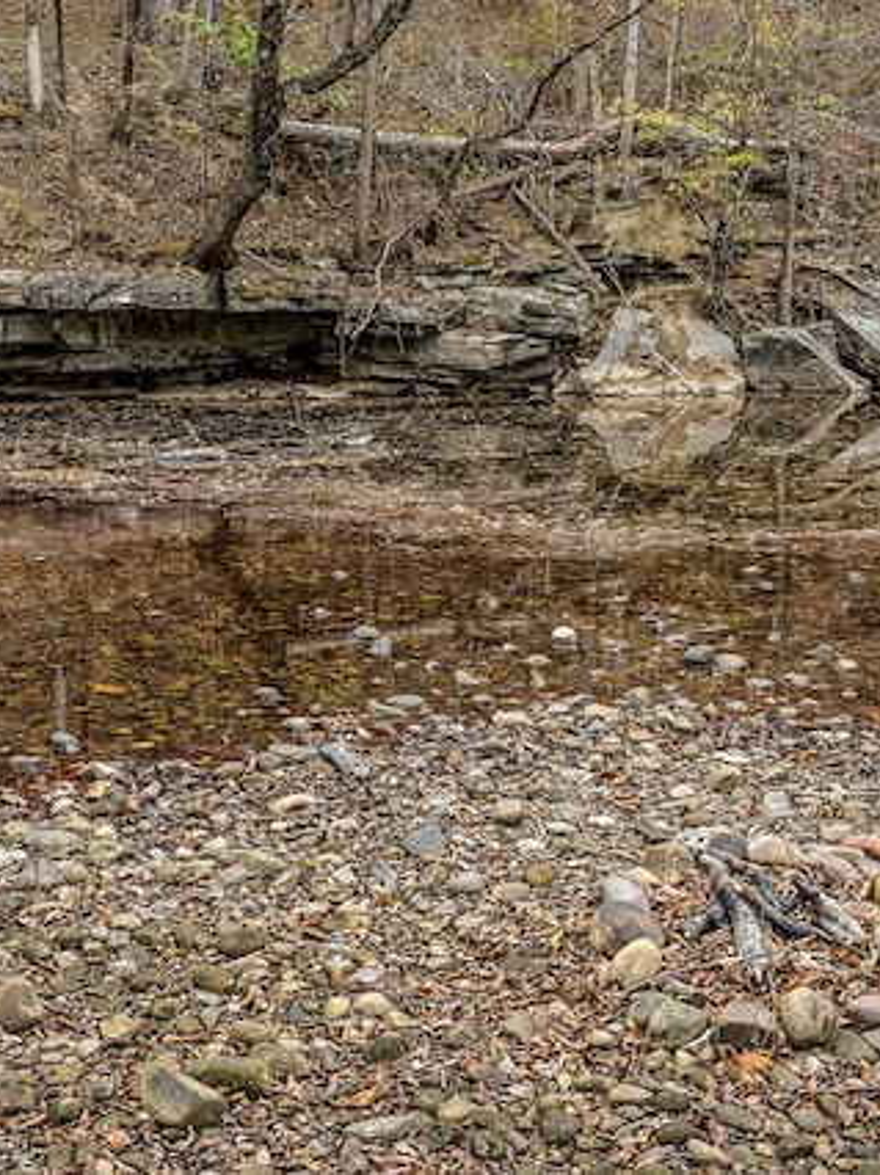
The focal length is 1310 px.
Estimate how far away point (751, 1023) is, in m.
3.529
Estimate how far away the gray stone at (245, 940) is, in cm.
403.5
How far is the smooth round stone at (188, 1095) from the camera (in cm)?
324.2
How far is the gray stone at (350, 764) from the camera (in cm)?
553.7
